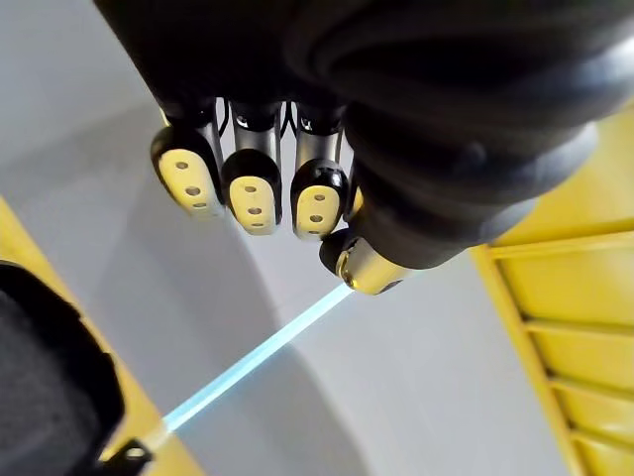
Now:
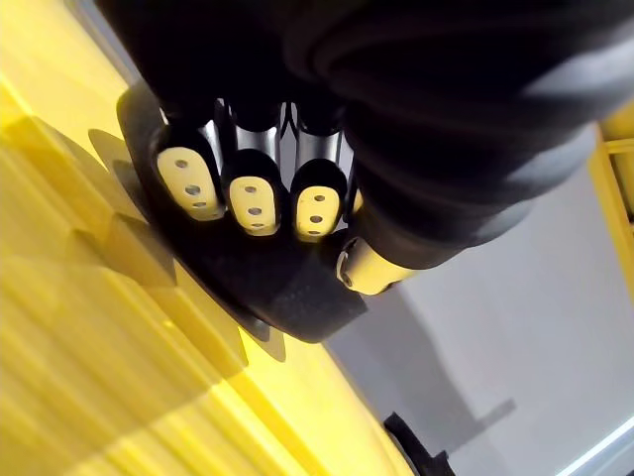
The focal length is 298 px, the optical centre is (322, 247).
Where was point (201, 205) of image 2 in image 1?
moved
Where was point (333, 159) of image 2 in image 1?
moved
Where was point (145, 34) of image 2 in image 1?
on the gripper
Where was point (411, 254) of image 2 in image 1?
on the gripper
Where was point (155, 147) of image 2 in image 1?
on the gripper
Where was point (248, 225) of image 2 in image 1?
moved
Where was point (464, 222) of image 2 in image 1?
on the gripper
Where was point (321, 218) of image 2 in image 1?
moved
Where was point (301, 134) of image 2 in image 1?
on the gripper
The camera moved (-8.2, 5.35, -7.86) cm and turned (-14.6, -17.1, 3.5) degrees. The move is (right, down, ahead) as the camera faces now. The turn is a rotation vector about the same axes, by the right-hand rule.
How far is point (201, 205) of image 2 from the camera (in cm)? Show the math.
Same point in image 1: it moved, so can't triangulate
Estimated depth ≈ 12.3 cm
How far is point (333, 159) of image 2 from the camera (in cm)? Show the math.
Same point in image 1: it moved, so can't triangulate
Estimated depth ≈ 11.0 cm
